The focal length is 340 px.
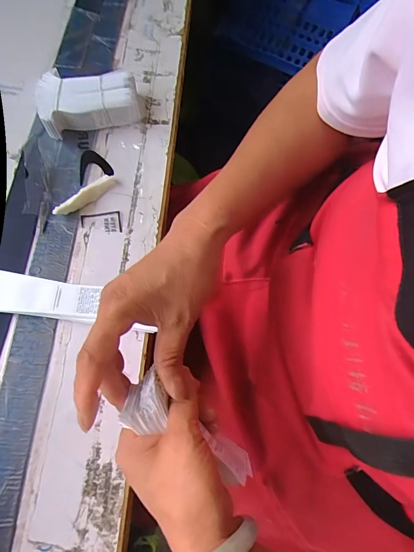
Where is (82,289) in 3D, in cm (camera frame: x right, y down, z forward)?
(-12.4, 1.3, 34.1)

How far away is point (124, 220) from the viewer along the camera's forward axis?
15.02 inches

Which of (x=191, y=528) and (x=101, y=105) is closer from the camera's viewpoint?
(x=191, y=528)

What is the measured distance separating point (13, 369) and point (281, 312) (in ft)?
0.852

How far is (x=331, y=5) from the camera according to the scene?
0.786 m

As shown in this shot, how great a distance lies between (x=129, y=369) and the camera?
1.094ft

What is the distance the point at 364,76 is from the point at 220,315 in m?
0.256

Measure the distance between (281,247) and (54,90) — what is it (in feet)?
1.028

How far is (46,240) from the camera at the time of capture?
36.7 cm

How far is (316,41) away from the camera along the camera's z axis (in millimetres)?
759

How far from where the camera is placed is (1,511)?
11.40 inches

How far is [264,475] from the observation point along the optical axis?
12.74 inches

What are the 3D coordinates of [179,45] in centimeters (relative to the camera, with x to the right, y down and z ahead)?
(-3.8, -31.6, 46.9)

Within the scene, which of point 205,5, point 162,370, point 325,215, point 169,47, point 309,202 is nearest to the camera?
point 162,370

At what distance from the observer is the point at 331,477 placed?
0.306 meters

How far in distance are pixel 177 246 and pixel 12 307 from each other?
0.189 metres

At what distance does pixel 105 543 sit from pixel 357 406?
0.236 m

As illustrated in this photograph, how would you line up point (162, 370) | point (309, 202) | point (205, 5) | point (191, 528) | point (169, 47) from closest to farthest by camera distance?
point (191, 528), point (162, 370), point (309, 202), point (169, 47), point (205, 5)

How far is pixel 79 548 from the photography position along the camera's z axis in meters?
0.285

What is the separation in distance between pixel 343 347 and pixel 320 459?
11.8 cm

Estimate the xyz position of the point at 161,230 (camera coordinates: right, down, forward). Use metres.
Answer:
(-0.051, -0.051, 0.380)

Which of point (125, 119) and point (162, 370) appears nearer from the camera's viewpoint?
point (162, 370)
